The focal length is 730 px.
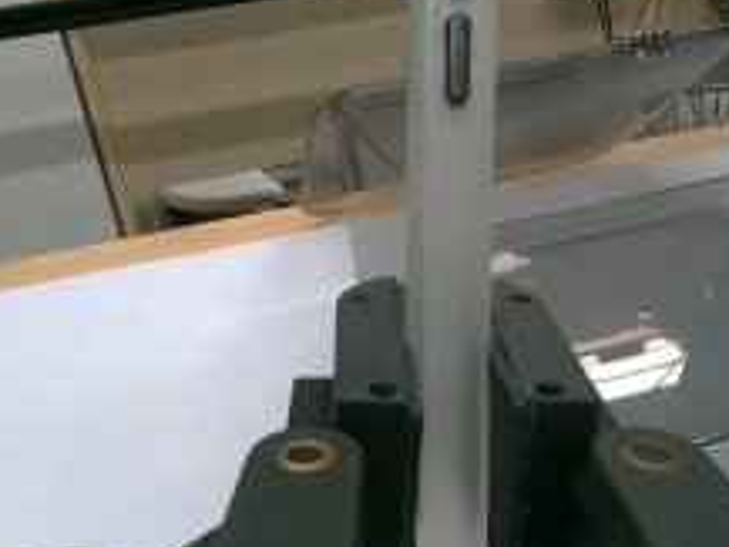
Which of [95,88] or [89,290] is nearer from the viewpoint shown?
[89,290]

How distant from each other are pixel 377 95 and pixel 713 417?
0.195m

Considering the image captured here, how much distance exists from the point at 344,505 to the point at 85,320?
0.336 m

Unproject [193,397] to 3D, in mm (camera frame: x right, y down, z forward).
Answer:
(-71, 52, 299)

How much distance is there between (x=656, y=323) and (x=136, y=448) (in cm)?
19.0

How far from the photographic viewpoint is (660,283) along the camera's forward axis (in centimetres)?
20.8

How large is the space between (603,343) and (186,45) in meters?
1.297

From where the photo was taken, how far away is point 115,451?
0.273 meters

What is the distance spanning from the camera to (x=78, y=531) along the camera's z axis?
0.777 ft

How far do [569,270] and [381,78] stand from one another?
1340 millimetres

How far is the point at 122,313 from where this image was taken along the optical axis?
372mm

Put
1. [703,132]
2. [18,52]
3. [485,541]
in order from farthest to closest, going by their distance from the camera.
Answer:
[18,52] → [703,132] → [485,541]

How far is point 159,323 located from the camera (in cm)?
35.9

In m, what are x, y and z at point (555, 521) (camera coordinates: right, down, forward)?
(0.021, 0.027, 0.078)

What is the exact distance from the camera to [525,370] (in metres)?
0.082

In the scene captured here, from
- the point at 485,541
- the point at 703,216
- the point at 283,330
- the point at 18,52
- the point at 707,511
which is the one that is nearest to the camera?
the point at 707,511

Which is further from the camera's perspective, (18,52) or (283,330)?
(18,52)

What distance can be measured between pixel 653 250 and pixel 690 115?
0.723 feet

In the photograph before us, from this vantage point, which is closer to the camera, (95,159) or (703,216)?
(703,216)

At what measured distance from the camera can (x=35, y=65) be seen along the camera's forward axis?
128.0 cm

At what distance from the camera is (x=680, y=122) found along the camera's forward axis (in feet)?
1.276

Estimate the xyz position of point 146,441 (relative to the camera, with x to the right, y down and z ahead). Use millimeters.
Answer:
(-84, 65, 277)

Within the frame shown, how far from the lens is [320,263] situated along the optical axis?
1.319 ft
